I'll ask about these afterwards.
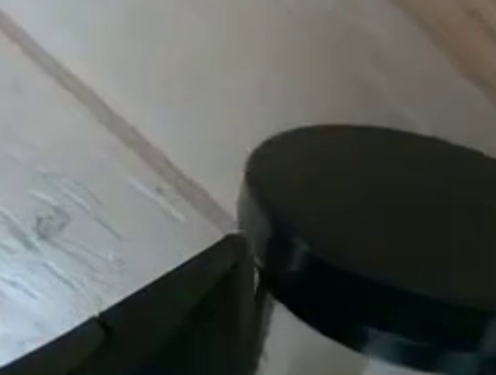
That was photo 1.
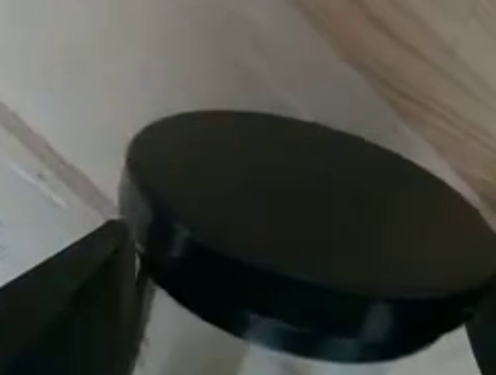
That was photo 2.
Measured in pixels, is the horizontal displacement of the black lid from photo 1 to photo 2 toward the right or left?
left
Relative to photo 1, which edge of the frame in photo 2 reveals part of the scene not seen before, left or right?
right
